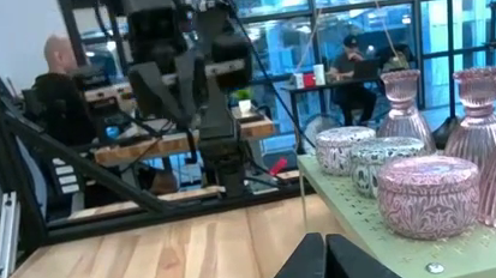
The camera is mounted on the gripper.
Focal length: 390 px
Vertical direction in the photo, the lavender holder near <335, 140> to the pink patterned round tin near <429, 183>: down.
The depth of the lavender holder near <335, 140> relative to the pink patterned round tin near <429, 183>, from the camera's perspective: farther.
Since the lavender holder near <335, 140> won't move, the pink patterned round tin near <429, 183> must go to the left in the image to meet it.
